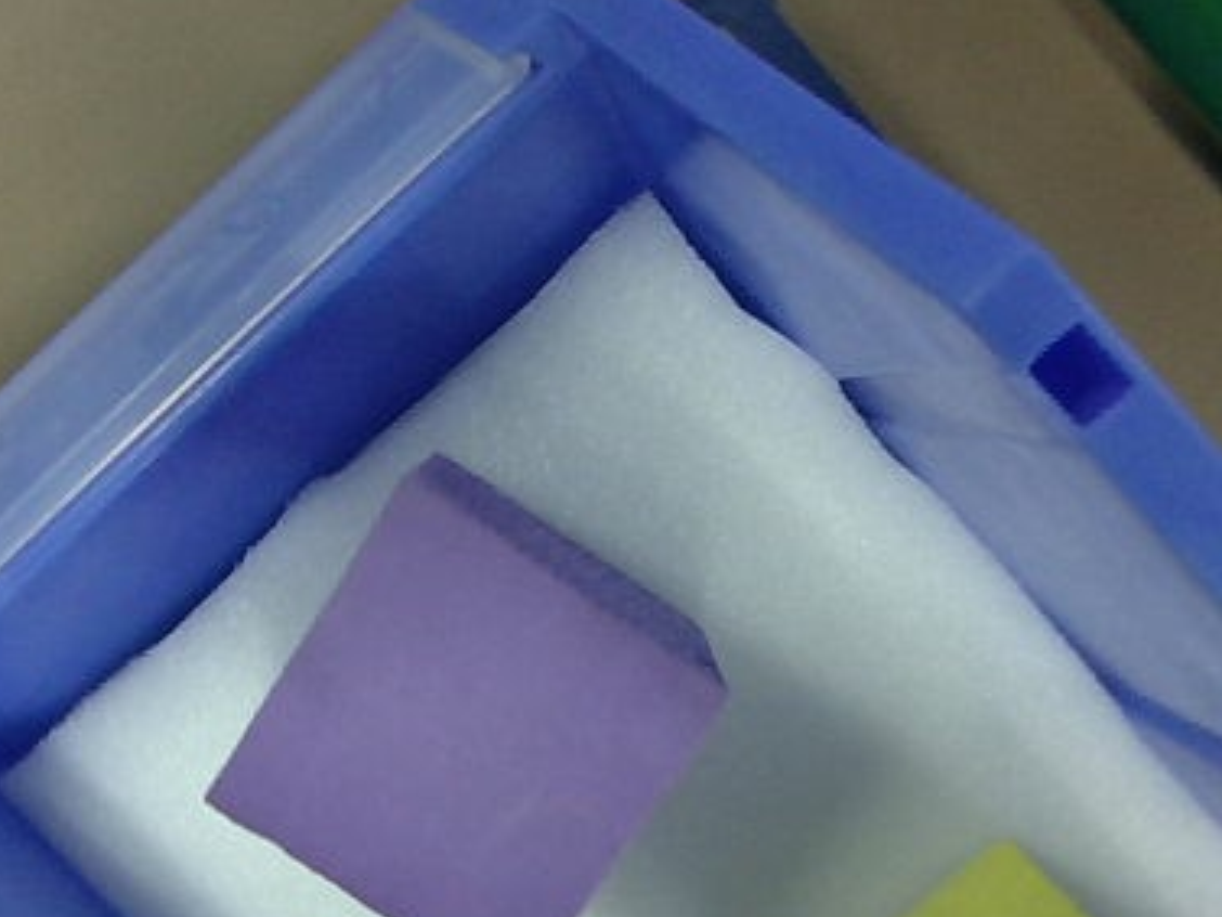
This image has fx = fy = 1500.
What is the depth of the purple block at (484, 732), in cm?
23.3
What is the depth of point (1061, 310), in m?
0.176
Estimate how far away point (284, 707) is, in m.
0.233
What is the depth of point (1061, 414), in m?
0.180
